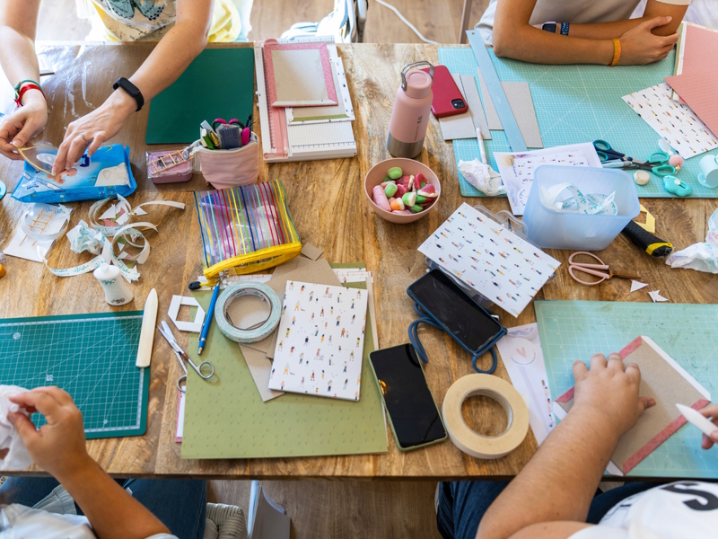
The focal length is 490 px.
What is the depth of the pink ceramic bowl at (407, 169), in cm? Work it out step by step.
Edge pixels: (364, 188), (441, 188)
Real span parallel to the image plane ≈ 18.7 cm
Span in pixels = 441 − 364 = 77 px
Depth = focal length × real span / span in pixels = 490 × 18.7 / 77 = 119.0 cm
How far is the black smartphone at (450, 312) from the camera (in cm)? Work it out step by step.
Edge pixels: (419, 278), (489, 343)
Real span parallel to the image plane ≈ 20.4 cm
Span in pixels = √((489 − 419)² + (343 − 278)²) = 96 px
Depth = focal length × real span / span in pixels = 490 × 20.4 / 96 = 104.1 cm
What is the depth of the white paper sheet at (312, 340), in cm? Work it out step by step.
Edge pixels: (328, 285), (313, 395)
Real span parallel to the image plane ≈ 23.2 cm
Span in pixels = √((328 − 313)² + (395 − 285)²) = 111 px
Depth = focal length × real span / span in pixels = 490 × 23.2 / 111 = 102.4 cm
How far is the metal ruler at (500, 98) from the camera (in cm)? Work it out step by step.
Edge pixels: (471, 30), (520, 151)
Real span parallel to the image plane ≈ 37.7 cm
Span in pixels = √((520 − 471)² + (151 − 30)²) = 131 px
Depth = focal length × real span / span in pixels = 490 × 37.7 / 131 = 141.0 cm
